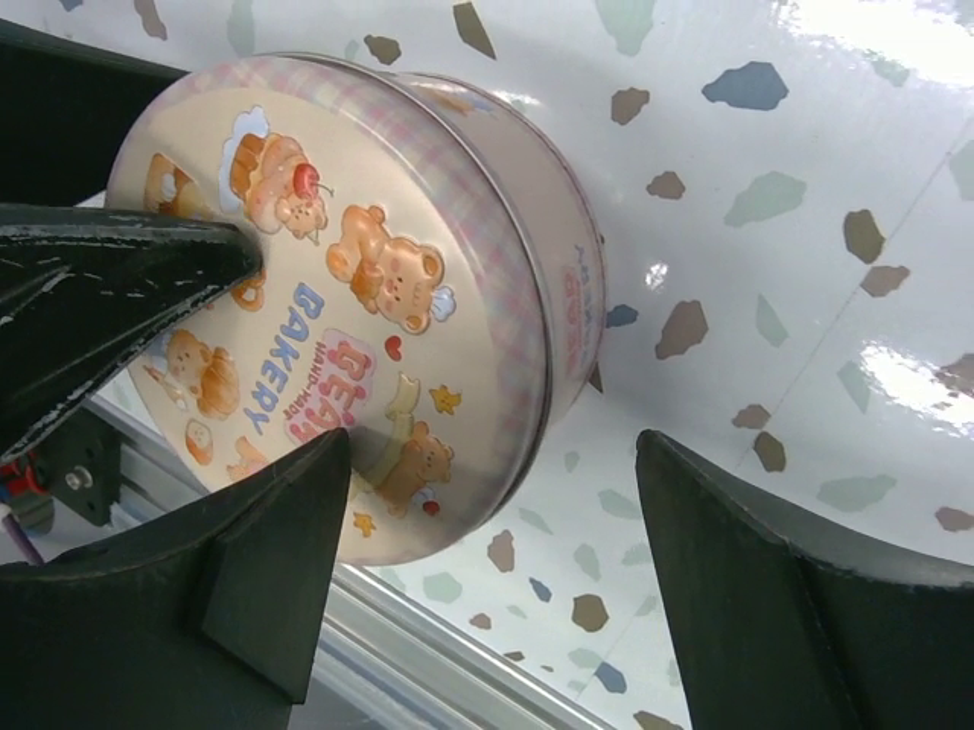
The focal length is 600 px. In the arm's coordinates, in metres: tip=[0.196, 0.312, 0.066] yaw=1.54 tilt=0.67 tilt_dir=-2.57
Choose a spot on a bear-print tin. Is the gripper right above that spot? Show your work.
Bear-print tin: pixel (420, 312)
Going straight down, the gripper lands at: (493, 446)
Error right in the image ≈ -0.010 m
Error up in the image ≈ 0.037 m
Image right, in the arm's axes = (cos(yaw), sin(yaw)) = (cos(1.54), sin(1.54)) = (0.031, 1.000)
Image up, in the arm's axes = (-sin(yaw), cos(yaw)) = (-1.000, 0.031)
Move = error right * image right + error up * image up = -0.010 * (0.031, 1.000) + 0.037 * (-1.000, 0.031) = (-0.037, -0.009) m
Goal = tip + move = (0.196, 0.312) + (-0.037, -0.009) = (0.159, 0.303) m
Length of the move = sqrt((-0.037)^2 + (-0.009)^2) = 0.038 m
Lined up (within 0.02 m)? 0.038 >= 0.02, so no
